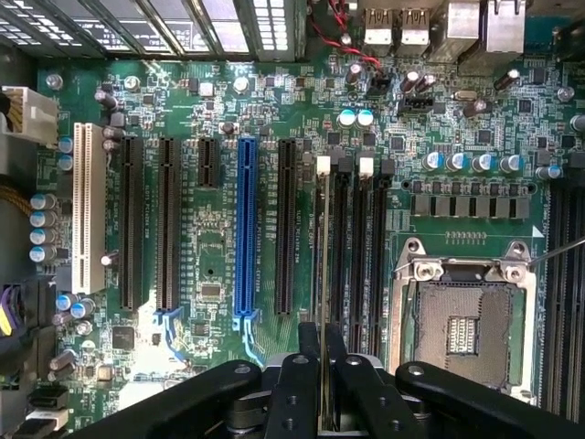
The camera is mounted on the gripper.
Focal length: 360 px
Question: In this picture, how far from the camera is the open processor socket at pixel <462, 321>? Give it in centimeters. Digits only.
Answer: 19.0

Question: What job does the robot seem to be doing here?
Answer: It appears to be inserting or removing a memory module on a motherboard.

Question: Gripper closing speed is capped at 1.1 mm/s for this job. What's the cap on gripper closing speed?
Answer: 1.1 mm/s

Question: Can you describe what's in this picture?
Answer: A black gripper is positioned over a green computer motherboard with expansion slots, memory slots, capacitors and an empty CPU socket.

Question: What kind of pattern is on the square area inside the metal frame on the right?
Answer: A fine, dense grid of tiny contacts.

